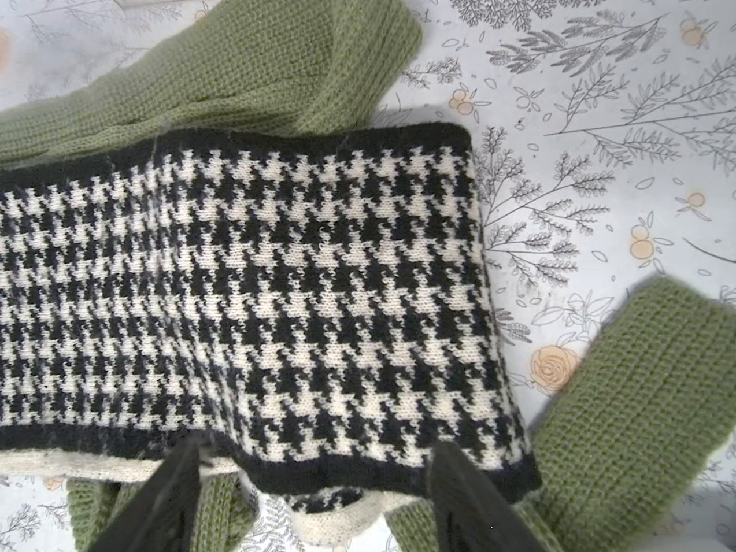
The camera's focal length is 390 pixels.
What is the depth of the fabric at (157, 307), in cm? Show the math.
True size ≈ 19.5 cm
Opposite edges: (154, 460), (161, 136)
Apparent size = √((161 - 154)² + (460 - 136)²) = 324 px
Depth = focal length · true size / apparent size = 390 · 19.5 / 324 = 23.5 cm
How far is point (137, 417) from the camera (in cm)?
26.1
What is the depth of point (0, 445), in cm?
28.2
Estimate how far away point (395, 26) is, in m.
0.257
